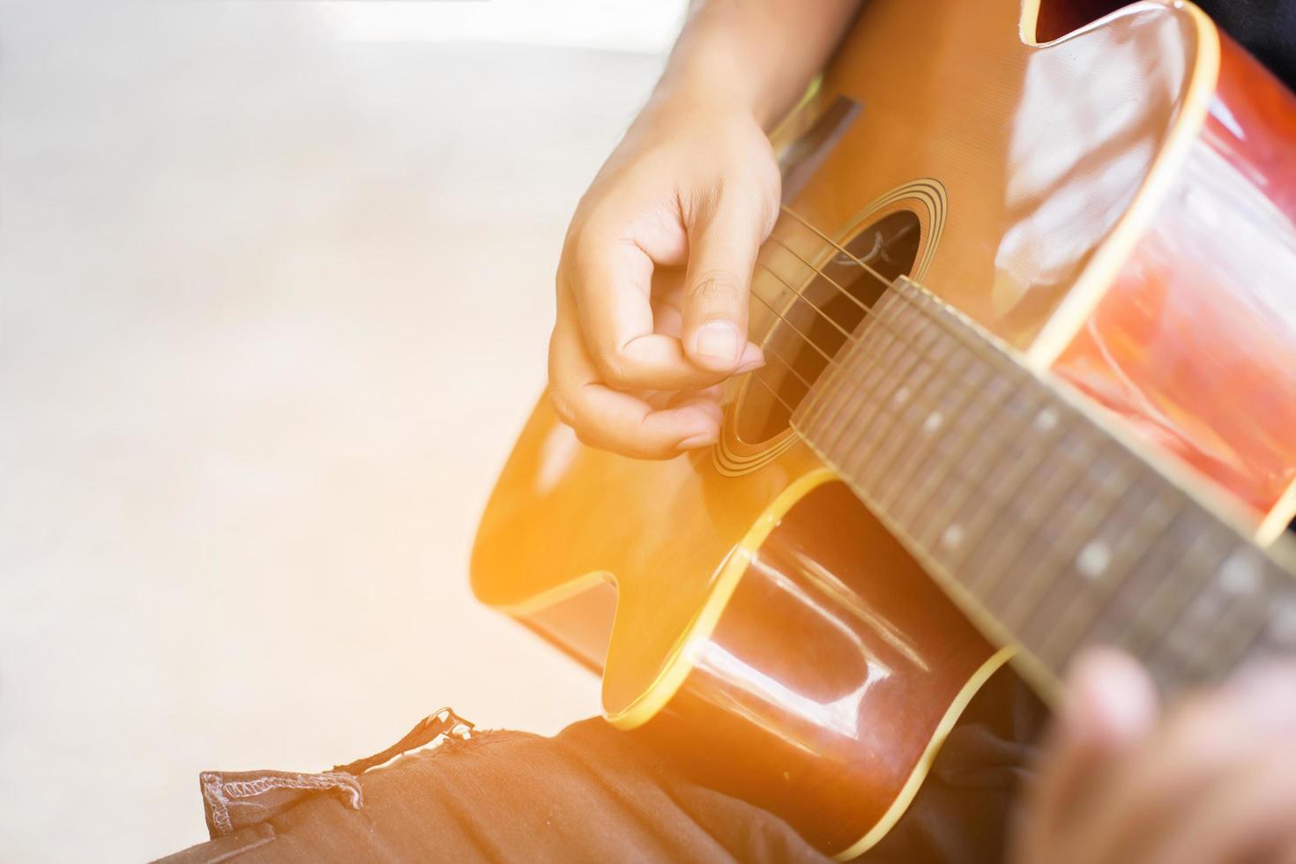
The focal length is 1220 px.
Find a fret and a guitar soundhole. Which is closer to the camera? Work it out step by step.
Fret: at (992, 488), depth ≈ 30.0 cm
Guitar soundhole: at (816, 316), depth ≈ 45.0 cm
Comparison: 30.0 < 45.0
Answer: fret
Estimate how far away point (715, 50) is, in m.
0.510
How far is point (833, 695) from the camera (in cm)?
40.8
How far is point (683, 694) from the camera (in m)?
0.396
